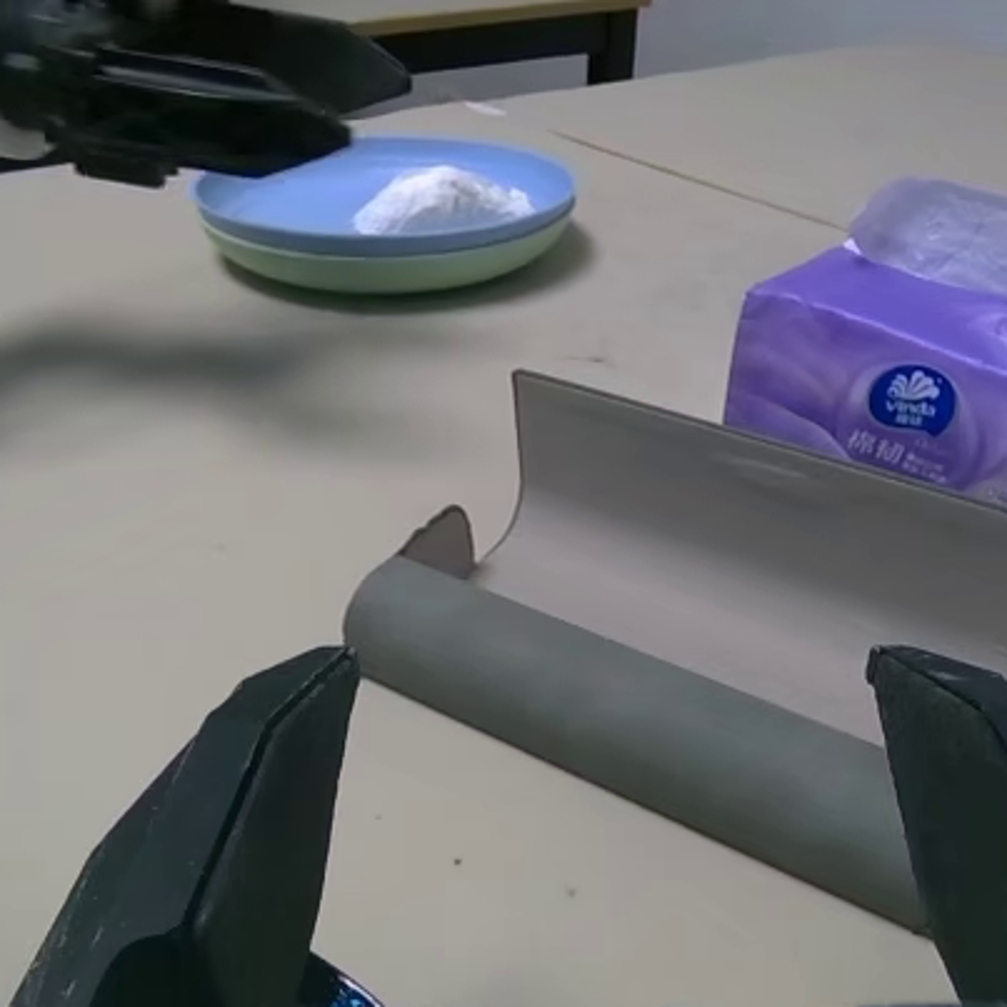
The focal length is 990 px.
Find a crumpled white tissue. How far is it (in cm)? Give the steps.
Location: (426, 188)
Opposite edges: (438, 165), (444, 230)
Apparent size = sqrt((444 - 438)^2 + (230 - 165)^2) = 65 px
Actual size: about 3.0 cm
Distance from the camera = focal length * actual size / apparent size = 990 * 3.0 / 65 = 45.7 cm
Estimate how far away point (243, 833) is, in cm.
8.8
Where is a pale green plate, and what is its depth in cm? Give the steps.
Location: (381, 271)
Opposite edges: (226, 259), (541, 255)
Apparent size = sqrt((541 - 226)^2 + (259 - 255)^2) = 315 px
Actual size: about 15.1 cm
Distance from the camera = focal length * actual size / apparent size = 990 * 15.1 / 315 = 47.5 cm
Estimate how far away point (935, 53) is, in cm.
106.7
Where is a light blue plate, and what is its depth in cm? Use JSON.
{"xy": [291, 201], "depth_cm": 54.0}
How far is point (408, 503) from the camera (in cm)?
32.1
